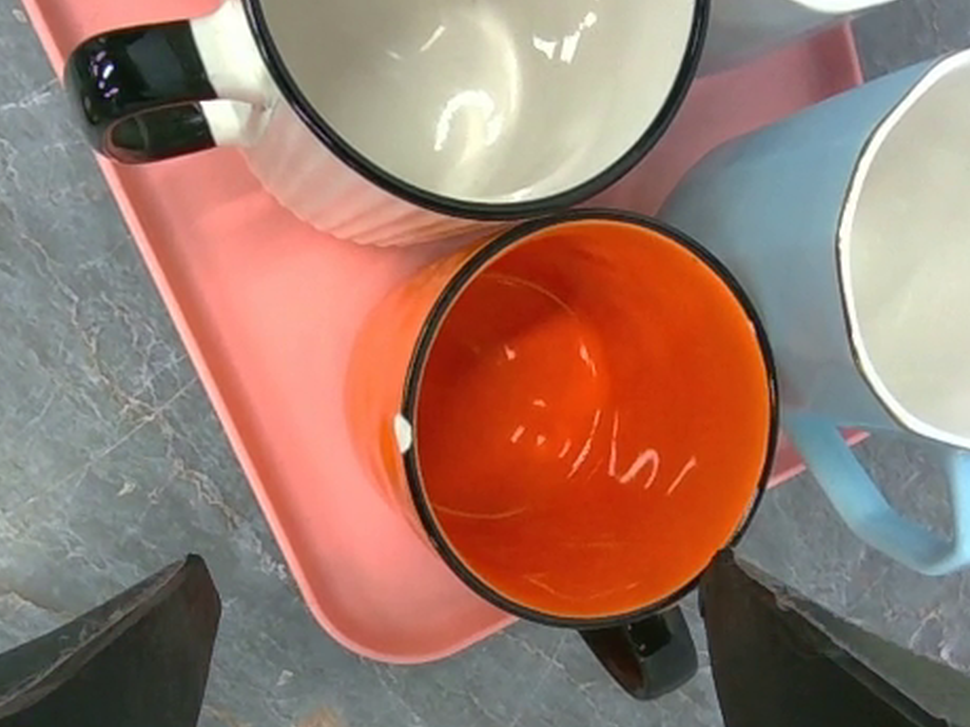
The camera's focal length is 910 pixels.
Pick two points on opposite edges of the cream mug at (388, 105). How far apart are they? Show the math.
True size ≈ 11.2 cm
Edge pixels: (76, 105), (677, 105)
Size in pixels = 677 - 76 = 601 px
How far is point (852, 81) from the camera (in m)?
0.290
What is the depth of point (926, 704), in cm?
8.6
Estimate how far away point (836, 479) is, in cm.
25.3
